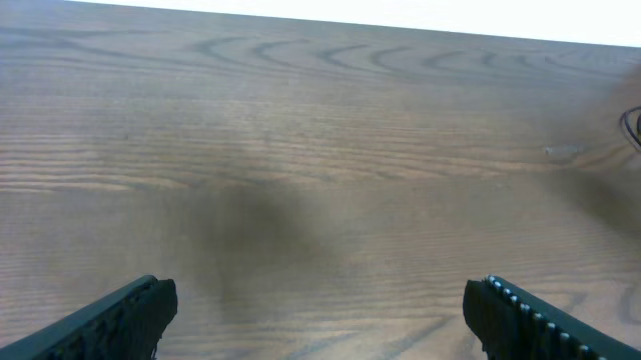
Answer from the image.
Q: Please identify which of the surface at (540,76) and the surface at (269,202) is nearest the camera.
A: The surface at (269,202)
Q: Say the depth of the surface at (281,199). (Unit: mm) A rough figure will do. Write numbers in words.
A: Three hundred ninety-three millimetres
Q: What's farther from the viewpoint: the surface at (129,225) or the surface at (301,122)?
A: The surface at (301,122)
Q: I want to know how far the surface at (373,75) is from the camera. (Unit: mm) A rough figure will do. Write numbers in words.
A: Five hundred forty-six millimetres
